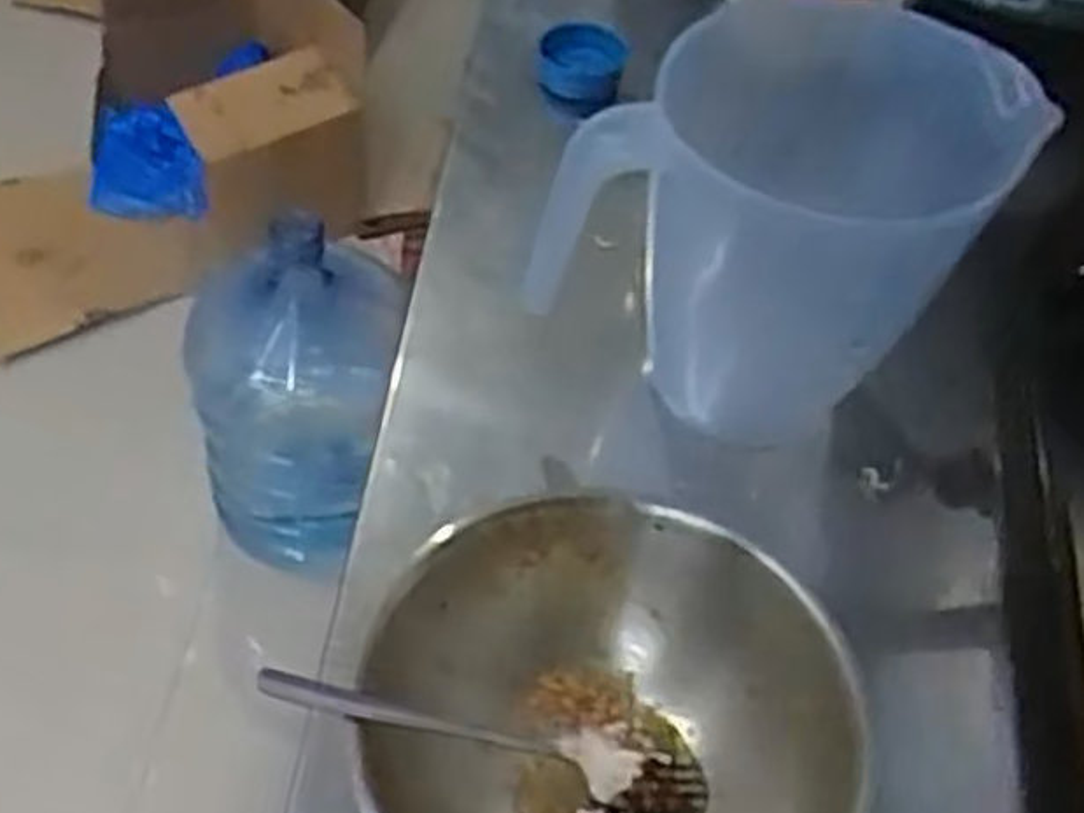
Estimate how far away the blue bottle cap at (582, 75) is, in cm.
81.7
